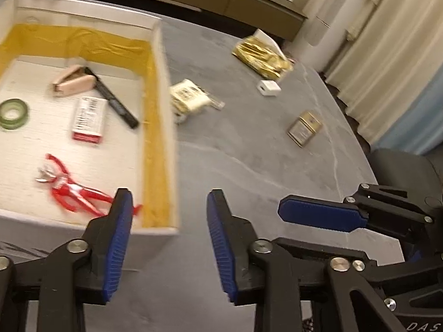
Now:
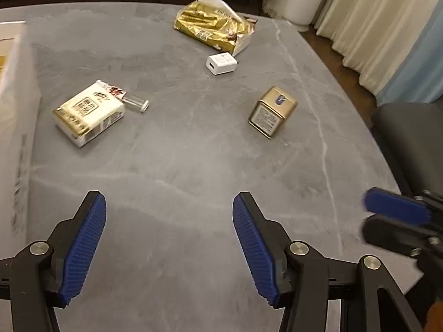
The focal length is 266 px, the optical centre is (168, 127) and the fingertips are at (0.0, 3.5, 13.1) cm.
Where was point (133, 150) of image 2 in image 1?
[214, 134]
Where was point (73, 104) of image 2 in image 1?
[175, 91]
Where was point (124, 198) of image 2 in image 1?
[212, 164]
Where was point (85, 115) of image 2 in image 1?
[186, 101]
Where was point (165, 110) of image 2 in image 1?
[233, 113]
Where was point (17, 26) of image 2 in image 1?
[155, 20]
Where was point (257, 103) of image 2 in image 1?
[297, 120]
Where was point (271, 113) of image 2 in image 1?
[305, 128]
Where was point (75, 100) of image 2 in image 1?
[176, 88]
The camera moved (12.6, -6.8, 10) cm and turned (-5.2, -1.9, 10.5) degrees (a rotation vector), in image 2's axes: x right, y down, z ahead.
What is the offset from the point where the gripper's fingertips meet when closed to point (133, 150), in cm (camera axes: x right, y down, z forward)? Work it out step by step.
Same point in image 1: (214, 134)
Lens distortion: small
Corrected for the turn = (214, 134) rotated by (5.2, 1.9, -10.5) degrees = (222, 101)
Parallax in x = 222 - 133 = 89 px
Pixels from centre = 222 - 168 = 54 px
Depth = (focal length · move right - pixels from centre · move ahead) / parallax = (266 · 12.6 - 54 · 10) / 89 = (3351.6 - 540) / 89 = 2811.6 / 89 = 31.6 cm
Right of the camera = (x - centre x) · depth / focal length = (133 - 168) · 31.6 / 266 = -4.2 cm
Down from the camera = (y - centre y) · depth / focal length = (150 - 127) · 31.6 / 266 = 2.7 cm
Offset = (right, down, depth) - fingertips = (-4.2, 2.7, 31.6) - (0.0, 3.5, 13.1) = (-4.2, -0.8, 18.5) cm
Is that point where the fingertips would close? no
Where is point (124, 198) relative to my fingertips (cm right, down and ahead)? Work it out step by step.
Same point in image 1: (212, 164)
Lens distortion: small
Corrected for the turn = (212, 164) rotated by (5.2, 1.9, -10.5) degrees = (225, 131)
Parallax in x = 225 - 124 = 101 px
Pixels from centre = 225 - 168 = 57 px
Depth = (focal length · move right - pixels from centre · move ahead) / parallax = (266 · 12.6 - 57 · 10) / 101 = (3351.6 - 570) / 101 = 2781.6 / 101 = 27.5 cm
Right of the camera ≈ -4.8 cm
Down from the camera ≈ 7.6 cm
Offset = (right, down, depth) - fingertips = (-4.8, 7.6, 27.5) - (0.0, 3.5, 13.1) = (-4.8, 4.1, 14.4) cm
Is that point where the fingertips would close? no
